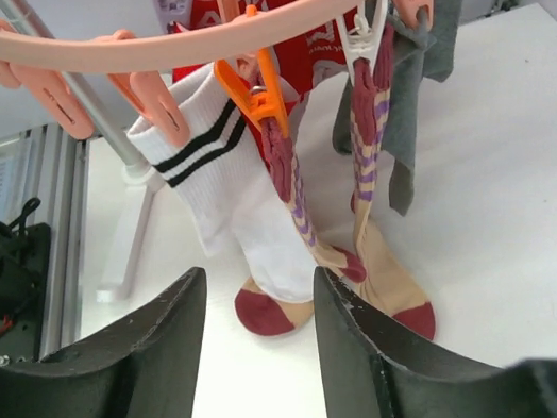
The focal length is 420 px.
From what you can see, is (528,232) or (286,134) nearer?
(286,134)

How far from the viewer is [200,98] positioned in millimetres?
231

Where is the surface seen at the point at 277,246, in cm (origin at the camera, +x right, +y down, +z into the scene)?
(-0.1, 3.2, 36.0)

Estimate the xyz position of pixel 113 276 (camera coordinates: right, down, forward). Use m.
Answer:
(-0.192, 0.078, 0.477)

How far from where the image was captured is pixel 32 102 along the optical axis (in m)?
0.640

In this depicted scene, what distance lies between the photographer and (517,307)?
0.394 metres

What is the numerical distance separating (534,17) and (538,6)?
23 millimetres

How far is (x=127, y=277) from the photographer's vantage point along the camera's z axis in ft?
1.572

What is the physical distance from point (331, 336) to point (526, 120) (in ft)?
1.653

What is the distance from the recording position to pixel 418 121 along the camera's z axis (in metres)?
0.533

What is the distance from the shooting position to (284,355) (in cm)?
41.1

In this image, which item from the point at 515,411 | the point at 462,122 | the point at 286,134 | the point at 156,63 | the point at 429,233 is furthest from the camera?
the point at 462,122

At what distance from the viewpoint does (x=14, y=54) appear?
175 millimetres

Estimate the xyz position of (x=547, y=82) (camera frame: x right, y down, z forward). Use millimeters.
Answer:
(338, -158, 528)

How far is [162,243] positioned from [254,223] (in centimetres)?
22.0

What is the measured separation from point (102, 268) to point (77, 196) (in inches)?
5.56

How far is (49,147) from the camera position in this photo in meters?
0.643

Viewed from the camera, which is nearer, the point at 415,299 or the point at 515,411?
the point at 515,411

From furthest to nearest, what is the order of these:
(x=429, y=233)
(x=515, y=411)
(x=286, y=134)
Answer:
(x=429, y=233)
(x=286, y=134)
(x=515, y=411)

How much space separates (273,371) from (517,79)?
471 millimetres

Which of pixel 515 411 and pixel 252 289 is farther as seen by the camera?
pixel 252 289

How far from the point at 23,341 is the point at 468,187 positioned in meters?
0.535

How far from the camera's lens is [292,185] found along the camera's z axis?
9.66 inches
